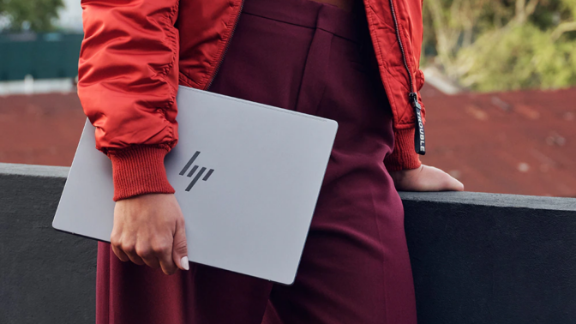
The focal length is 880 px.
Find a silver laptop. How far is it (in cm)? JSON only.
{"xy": [223, 184], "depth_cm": 109.7}
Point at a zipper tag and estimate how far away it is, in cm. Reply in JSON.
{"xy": [418, 125], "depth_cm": 123.4}
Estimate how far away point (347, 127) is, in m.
1.182
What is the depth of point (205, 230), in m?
1.084
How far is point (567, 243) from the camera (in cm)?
131.6
